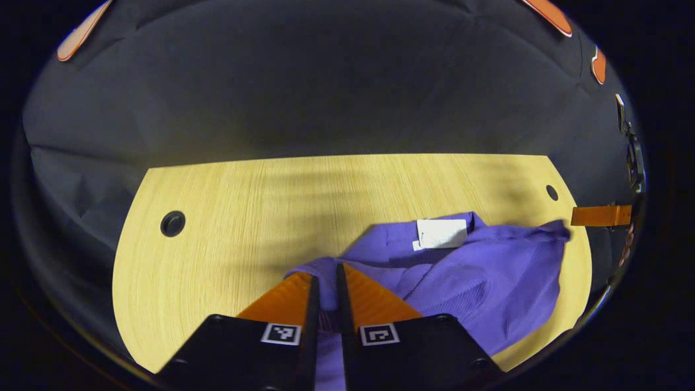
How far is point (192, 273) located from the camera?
0.802 feet

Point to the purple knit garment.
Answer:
(467,278)

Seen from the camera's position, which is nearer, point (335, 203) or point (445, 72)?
point (445, 72)

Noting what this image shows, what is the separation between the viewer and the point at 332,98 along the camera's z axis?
0.259 meters

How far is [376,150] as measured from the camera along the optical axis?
1.241ft

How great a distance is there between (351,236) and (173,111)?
0.354m

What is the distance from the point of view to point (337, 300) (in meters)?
0.115

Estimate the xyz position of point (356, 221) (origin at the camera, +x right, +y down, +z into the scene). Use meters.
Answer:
(0.014, 0.044, 0.316)

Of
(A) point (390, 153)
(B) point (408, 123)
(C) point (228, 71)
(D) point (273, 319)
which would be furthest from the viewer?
(A) point (390, 153)

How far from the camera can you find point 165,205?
29.9cm

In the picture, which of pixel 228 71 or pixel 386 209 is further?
pixel 386 209

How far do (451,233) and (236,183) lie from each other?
37.1 centimetres

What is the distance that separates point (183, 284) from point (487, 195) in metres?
0.568

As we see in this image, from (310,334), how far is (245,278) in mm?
237

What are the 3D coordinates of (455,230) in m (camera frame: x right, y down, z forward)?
(0.170, 0.063, 0.300)

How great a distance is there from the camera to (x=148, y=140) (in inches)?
9.84

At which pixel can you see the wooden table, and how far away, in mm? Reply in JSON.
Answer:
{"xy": [222, 231], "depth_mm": 291}

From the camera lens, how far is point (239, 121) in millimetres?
272

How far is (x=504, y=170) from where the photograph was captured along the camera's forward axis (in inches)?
15.69
